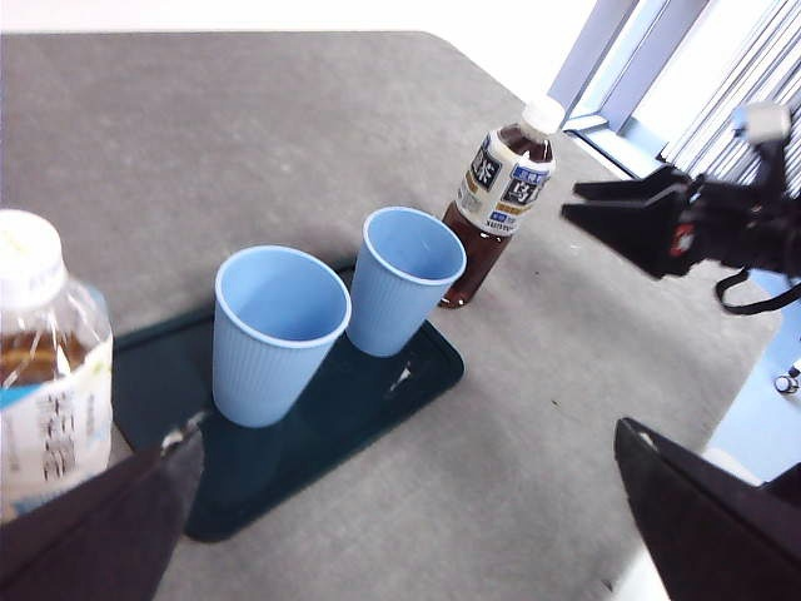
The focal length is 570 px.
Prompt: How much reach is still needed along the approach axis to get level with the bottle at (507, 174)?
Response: 0.364 metres

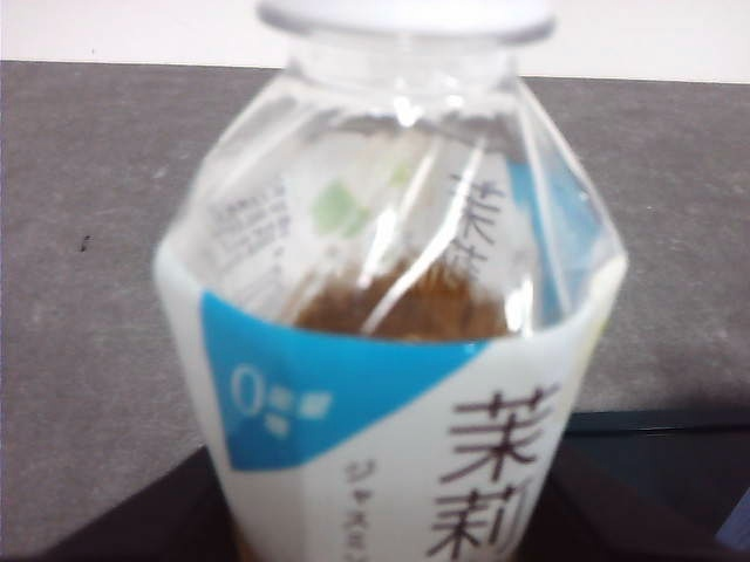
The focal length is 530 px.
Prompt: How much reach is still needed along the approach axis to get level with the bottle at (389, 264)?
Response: 0.103 metres

